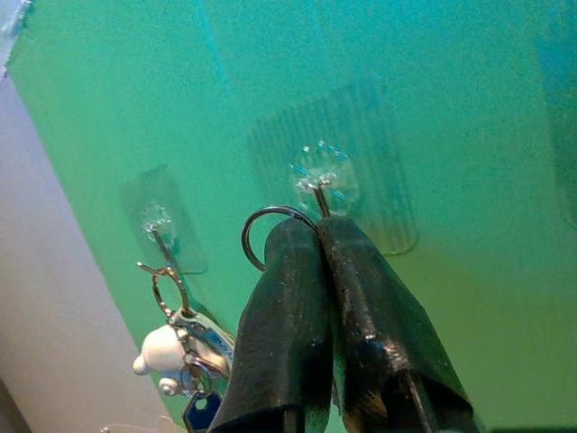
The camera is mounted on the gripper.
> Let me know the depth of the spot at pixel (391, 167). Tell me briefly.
I'd estimate 4.2in.
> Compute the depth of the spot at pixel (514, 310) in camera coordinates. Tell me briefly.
Its depth is about 4.1in.
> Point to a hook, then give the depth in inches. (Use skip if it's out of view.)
(321, 185), 4.8in
